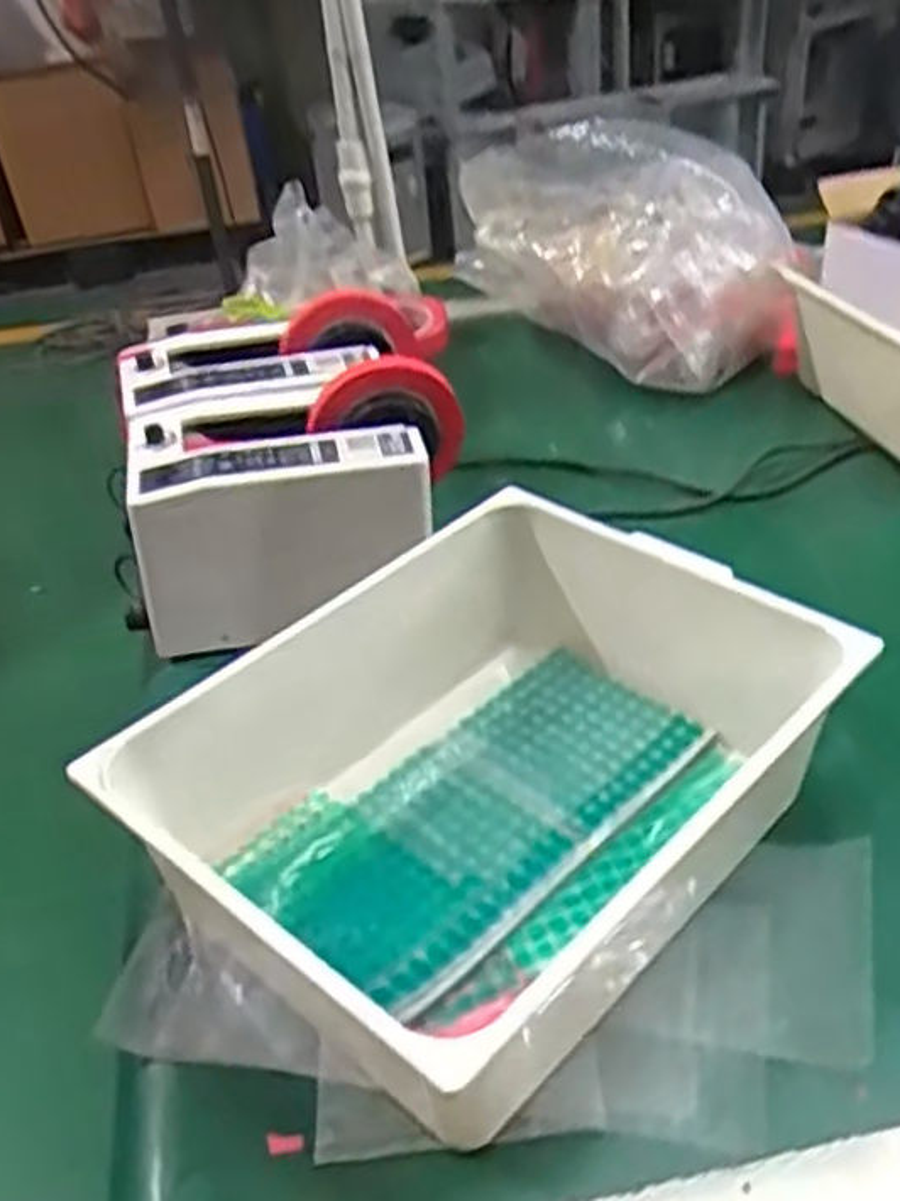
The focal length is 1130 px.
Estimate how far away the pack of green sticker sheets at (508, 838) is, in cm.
69.0
